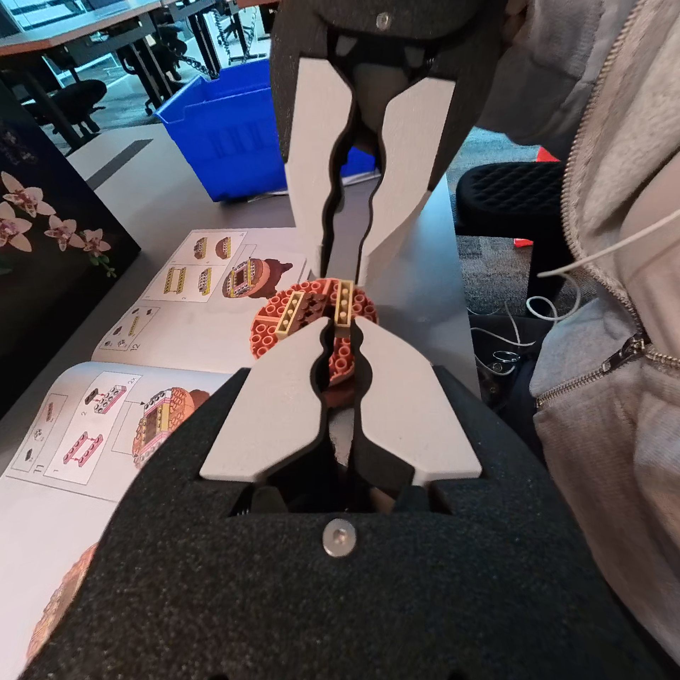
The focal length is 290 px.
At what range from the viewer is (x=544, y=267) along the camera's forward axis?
1.322 feet

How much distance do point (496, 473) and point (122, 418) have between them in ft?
0.79

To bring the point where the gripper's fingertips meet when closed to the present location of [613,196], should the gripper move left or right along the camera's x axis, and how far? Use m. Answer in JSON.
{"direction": "right", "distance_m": 0.139}

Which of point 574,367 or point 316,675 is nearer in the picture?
point 316,675

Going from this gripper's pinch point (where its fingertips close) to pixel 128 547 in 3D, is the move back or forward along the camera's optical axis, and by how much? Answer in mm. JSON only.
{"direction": "back", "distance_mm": 92}

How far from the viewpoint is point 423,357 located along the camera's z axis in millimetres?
99

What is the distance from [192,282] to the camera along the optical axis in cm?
30.3

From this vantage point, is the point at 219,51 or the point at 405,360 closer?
the point at 405,360

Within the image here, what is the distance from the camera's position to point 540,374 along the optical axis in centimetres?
21.4

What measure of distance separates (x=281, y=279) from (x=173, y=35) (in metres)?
4.04

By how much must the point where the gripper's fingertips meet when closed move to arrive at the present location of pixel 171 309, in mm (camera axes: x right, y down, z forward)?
(-167, -21, 138)

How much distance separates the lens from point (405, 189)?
130 millimetres

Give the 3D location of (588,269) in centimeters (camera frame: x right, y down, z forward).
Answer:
(13.6, -3.9, 15.6)

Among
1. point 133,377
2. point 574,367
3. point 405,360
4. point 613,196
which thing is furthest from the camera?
point 133,377

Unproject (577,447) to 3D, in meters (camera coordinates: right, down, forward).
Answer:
(0.141, 0.064, 0.169)

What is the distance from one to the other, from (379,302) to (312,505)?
0.532 feet

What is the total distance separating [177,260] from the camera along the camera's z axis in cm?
32.9

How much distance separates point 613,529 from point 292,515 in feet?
0.63

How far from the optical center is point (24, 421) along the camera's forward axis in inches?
8.97

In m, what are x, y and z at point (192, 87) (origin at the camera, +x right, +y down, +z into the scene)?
(-0.203, -0.346, 0.391)

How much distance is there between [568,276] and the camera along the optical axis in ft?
1.31

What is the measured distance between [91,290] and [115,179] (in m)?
0.34

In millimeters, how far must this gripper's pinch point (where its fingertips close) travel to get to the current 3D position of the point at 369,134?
111

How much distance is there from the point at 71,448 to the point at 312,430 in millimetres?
232

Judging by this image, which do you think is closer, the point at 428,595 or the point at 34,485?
the point at 428,595

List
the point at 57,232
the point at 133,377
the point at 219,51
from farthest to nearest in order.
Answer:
the point at 219,51
the point at 57,232
the point at 133,377

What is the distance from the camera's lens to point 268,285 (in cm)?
28.4
